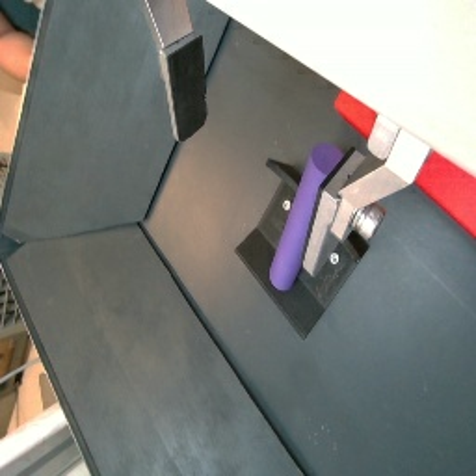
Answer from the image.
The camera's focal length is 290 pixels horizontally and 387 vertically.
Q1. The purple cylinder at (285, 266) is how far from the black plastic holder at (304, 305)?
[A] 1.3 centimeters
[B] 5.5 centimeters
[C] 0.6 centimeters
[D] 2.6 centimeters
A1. B

